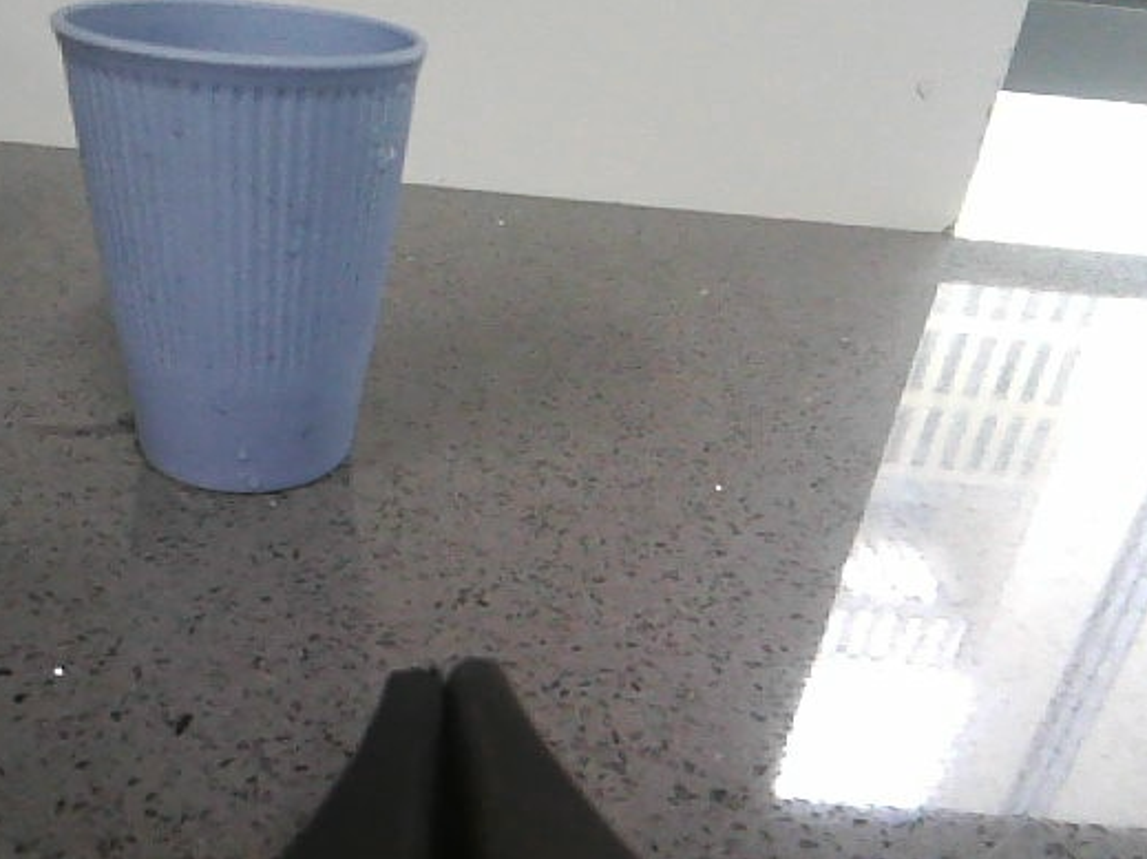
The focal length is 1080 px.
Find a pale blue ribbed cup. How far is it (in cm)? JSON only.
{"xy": [244, 235], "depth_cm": 23.2}
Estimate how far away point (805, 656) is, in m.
0.238
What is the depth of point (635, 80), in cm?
51.7
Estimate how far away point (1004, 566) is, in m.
0.279
